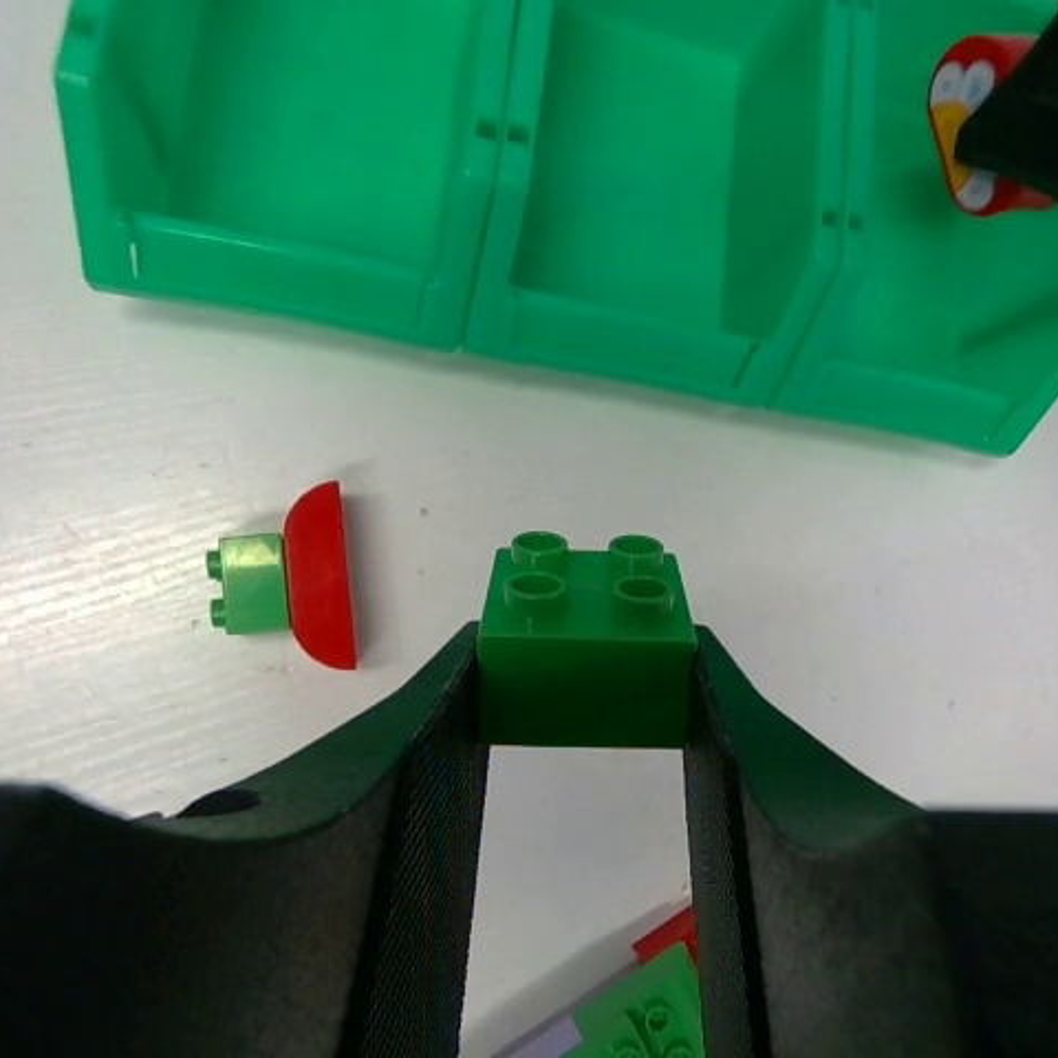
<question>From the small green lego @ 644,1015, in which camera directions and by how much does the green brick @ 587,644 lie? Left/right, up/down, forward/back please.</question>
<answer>Left 0.5 in, up 5.8 in, back 6.6 in.</answer>
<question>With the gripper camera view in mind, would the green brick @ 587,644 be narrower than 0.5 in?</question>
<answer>Nope.</answer>
